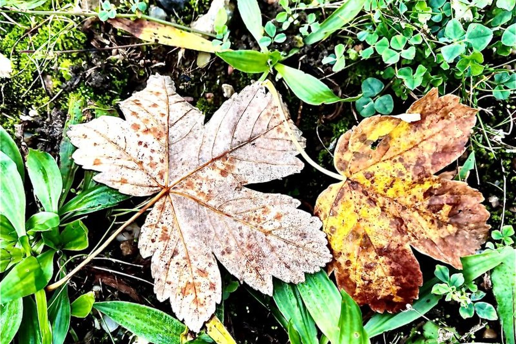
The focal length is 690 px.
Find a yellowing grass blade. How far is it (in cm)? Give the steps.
Location: (163, 34)
Edges: (109, 20), (219, 49)
Apparent size = √((219 − 109)² + (49 − 20)²) = 114 px
Real size ≈ 5.0 cm
Depth = focal length × real size / apparent size = 690 × 5.0 / 114 = 30.3 cm
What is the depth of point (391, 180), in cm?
27.9
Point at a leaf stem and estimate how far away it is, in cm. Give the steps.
Location: (106, 242)
Edges: (47, 290), (167, 188)
Apparent size = √((167 − 47)² + (290 − 188)²) = 157 px
Real size ≈ 6.7 cm
Depth = focal length × real size / apparent size = 690 × 6.7 / 157 = 29.4 cm
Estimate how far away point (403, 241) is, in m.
0.278
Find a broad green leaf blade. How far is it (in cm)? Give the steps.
Location: (69, 147)
Edges: (61, 204), (75, 96)
Apparent size = √((75 − 61)² + (204 − 96)²) = 109 px
Real size ≈ 4.8 cm
Depth = focal length × real size / apparent size = 690 × 4.8 / 109 = 30.4 cm
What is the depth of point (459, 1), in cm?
28.2
